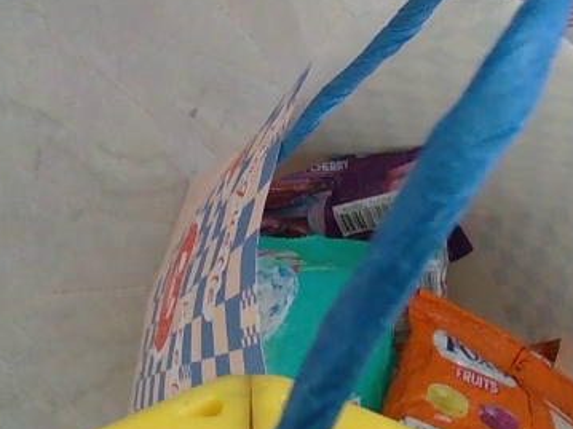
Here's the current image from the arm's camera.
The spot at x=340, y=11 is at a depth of 53.1 cm.
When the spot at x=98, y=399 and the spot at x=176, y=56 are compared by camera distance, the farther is the spot at x=176, y=56.
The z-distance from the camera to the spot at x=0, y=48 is 38.2 cm.
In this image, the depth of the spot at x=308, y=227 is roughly 33.3 cm.
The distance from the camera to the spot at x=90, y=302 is 37.2 cm.
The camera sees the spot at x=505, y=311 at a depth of 38.6 cm.
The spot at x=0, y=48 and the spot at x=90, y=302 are 17.1 cm apart.
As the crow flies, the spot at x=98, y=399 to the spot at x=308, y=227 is 15.9 cm.
